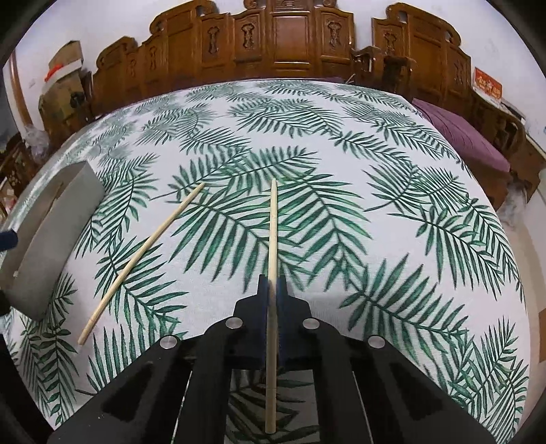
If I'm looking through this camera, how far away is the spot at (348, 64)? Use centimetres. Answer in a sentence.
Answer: The spot at (348, 64) lies at roughly 82 cm from the camera.
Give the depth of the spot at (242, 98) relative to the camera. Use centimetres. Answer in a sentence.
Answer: Along the camera's viewing axis, the spot at (242, 98) is 38 cm out.
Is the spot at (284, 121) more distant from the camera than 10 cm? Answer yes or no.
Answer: yes
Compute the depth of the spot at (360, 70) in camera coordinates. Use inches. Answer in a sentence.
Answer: From the viewpoint of this photo, the spot at (360, 70) is 24 in away.
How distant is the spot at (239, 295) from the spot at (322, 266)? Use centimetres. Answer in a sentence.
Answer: The Euclidean distance from the spot at (322, 266) to the spot at (239, 295) measures 6 cm.
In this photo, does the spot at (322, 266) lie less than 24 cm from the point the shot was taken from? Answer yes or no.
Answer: yes
